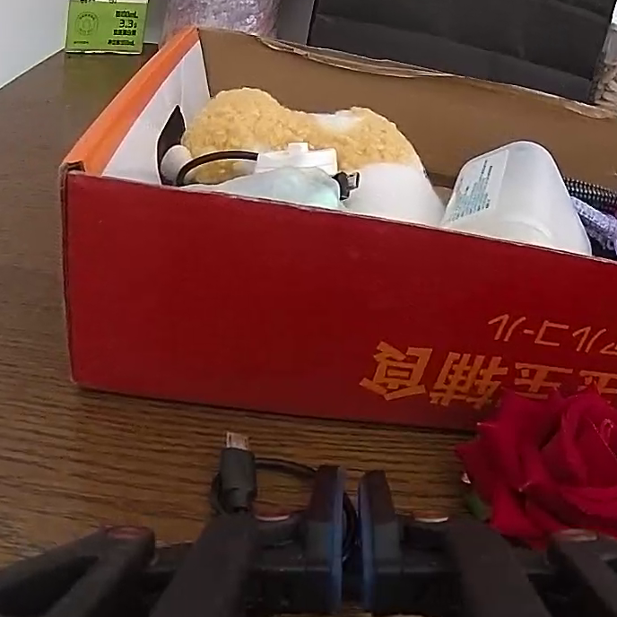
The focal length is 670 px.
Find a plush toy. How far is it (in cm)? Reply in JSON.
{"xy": [239, 119], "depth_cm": 25.9}
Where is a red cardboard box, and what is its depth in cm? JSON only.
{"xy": [195, 298], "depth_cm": 17.5}
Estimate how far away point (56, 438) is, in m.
0.18
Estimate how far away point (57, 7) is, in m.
0.60
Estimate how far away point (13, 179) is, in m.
0.31
